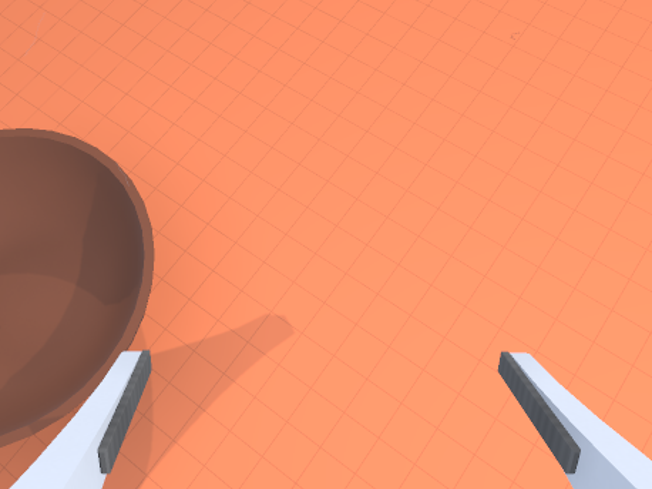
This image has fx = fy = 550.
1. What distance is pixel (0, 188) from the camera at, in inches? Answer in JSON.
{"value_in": 7.3}
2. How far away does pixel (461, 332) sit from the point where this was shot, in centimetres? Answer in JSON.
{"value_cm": 17.8}
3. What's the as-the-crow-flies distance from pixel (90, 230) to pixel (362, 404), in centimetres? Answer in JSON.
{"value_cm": 10.9}
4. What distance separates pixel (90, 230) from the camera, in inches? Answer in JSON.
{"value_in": 7.3}
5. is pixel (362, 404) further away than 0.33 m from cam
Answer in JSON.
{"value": false}
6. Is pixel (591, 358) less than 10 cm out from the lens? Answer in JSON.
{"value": false}
